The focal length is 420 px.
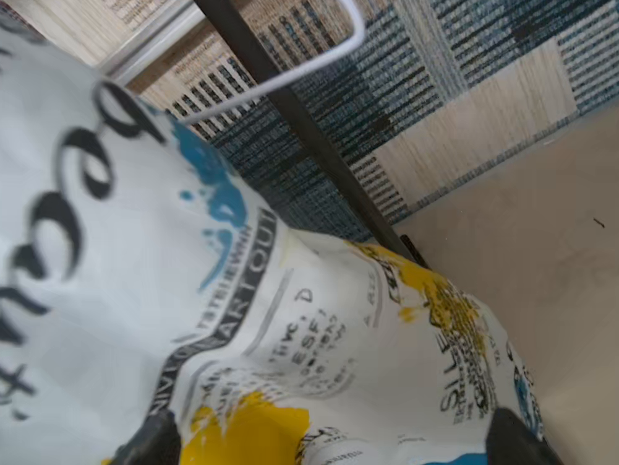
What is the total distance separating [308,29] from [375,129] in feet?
0.50

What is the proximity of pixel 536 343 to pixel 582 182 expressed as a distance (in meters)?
0.19

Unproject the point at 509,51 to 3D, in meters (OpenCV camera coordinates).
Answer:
(0.244, -0.205, 0.481)

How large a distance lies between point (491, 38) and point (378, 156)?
0.20 meters

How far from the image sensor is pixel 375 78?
0.50m

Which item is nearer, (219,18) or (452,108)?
(219,18)

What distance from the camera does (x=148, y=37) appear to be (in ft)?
1.38

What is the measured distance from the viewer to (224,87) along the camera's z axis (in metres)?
0.50

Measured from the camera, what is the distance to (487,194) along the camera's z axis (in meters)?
0.54

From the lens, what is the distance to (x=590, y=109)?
0.53 meters

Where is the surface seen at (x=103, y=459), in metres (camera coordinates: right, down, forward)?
(-0.061, 0.062, 0.132)

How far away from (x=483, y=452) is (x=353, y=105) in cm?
42.0

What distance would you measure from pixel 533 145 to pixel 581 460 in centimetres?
35.6

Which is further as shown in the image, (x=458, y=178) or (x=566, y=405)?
(x=458, y=178)

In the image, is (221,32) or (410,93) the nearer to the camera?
(221,32)

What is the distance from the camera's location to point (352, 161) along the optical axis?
0.57m

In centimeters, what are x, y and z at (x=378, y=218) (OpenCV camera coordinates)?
(5.5, -1.1, 32.7)

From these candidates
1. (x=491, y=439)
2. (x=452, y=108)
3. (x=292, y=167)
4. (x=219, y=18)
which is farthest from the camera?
(x=292, y=167)

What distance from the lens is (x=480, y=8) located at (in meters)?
0.45

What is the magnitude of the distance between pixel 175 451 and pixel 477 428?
5.13 inches

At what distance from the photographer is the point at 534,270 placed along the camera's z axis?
0.44 m

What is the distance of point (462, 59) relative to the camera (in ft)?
1.60

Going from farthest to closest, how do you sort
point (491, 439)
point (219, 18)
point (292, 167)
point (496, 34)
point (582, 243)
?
point (292, 167)
point (496, 34)
point (582, 243)
point (219, 18)
point (491, 439)
